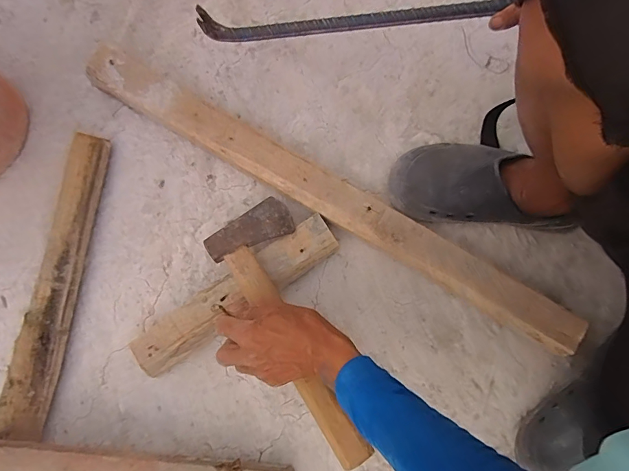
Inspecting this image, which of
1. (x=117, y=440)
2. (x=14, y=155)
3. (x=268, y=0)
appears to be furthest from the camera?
(x=268, y=0)

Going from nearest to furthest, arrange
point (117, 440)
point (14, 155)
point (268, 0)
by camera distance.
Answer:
point (117, 440)
point (14, 155)
point (268, 0)

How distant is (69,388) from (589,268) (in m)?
0.73

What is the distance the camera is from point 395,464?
0.32 meters

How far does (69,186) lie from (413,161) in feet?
1.56

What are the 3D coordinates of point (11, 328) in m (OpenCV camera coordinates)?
(-0.422, 0.130, 0.554)

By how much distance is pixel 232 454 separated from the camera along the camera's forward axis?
0.52 m

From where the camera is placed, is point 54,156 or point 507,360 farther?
point 54,156

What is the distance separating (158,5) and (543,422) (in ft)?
2.75

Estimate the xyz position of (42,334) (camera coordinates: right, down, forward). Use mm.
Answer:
(-354, 129, 517)

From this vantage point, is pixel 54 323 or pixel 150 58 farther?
pixel 150 58

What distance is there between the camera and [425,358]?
53.2 cm

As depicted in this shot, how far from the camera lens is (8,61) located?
642 millimetres

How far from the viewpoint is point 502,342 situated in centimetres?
53.4

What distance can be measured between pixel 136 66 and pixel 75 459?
1.729ft

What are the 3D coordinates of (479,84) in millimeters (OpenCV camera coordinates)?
(257, -234, 617)

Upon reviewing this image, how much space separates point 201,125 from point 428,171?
32.4 centimetres

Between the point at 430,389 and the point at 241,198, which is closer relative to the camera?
the point at 430,389

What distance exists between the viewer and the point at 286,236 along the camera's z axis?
1.763ft

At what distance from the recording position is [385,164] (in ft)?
1.94

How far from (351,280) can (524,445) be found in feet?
0.97

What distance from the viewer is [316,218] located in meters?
0.55

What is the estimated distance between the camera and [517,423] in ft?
1.66
